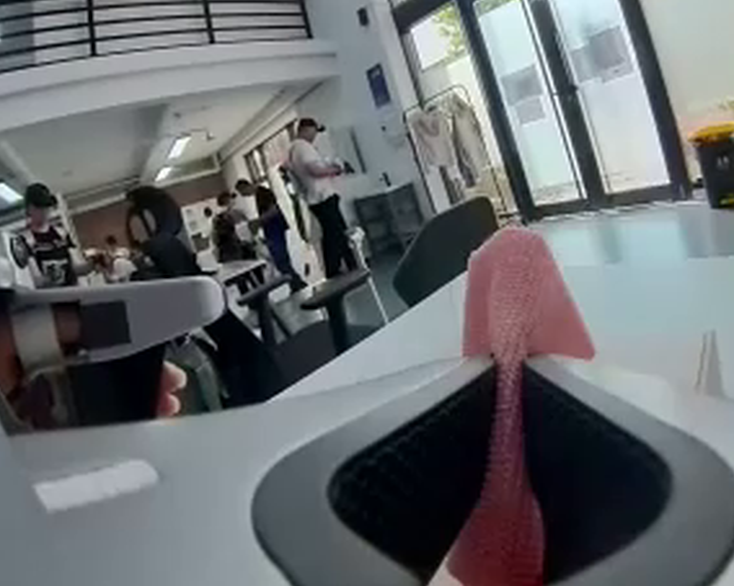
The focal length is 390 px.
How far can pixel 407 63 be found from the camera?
373.8cm

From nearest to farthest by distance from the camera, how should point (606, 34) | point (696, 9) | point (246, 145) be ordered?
point (696, 9) < point (606, 34) < point (246, 145)

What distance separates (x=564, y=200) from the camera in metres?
3.089

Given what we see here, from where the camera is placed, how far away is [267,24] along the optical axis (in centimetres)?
405.8

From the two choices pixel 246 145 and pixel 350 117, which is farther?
pixel 246 145

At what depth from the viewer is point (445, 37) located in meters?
3.250

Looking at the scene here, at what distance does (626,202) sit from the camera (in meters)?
2.612

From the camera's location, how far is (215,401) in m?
1.346

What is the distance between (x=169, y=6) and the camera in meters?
3.527

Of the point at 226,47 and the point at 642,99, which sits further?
the point at 226,47

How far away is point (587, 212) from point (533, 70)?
4.442 feet

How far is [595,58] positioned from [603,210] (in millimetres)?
1296

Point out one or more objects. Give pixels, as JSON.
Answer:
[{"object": "pink-red woven cloth", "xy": [513, 370]}]

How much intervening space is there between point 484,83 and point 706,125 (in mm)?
2002

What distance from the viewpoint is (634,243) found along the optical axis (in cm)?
208.7

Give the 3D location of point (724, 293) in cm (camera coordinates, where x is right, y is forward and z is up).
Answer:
(34.7, 29.4, -2.6)

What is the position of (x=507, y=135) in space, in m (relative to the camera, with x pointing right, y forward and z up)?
(1.231, 3.214, 1.411)

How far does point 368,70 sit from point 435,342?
416.2 cm
